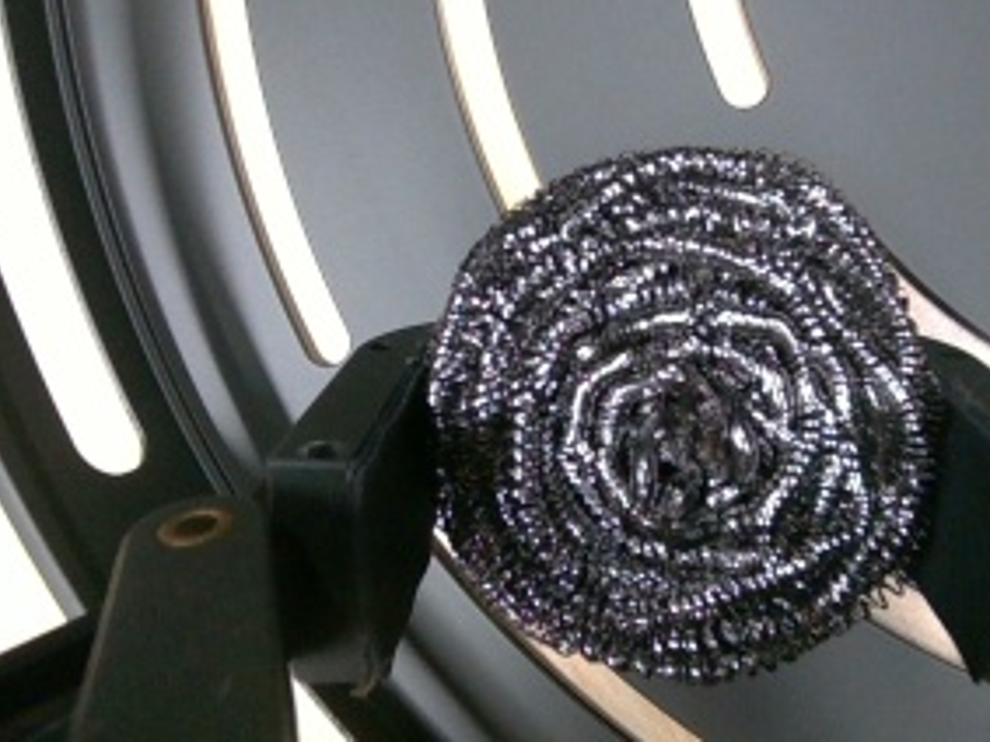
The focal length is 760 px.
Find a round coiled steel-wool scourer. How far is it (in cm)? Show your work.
Location: (687, 386)
Endpoints: (683, 148), (683, 677)
Size in the image = 677 - 148 = 529 px
Actual size ≈ 4.9 cm
Distance from the camera = focal length * actual size / size in the image = 760 * 4.9 / 529 = 7.0 cm
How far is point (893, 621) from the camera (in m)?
0.121
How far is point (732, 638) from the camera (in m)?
0.069
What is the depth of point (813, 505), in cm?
6.7
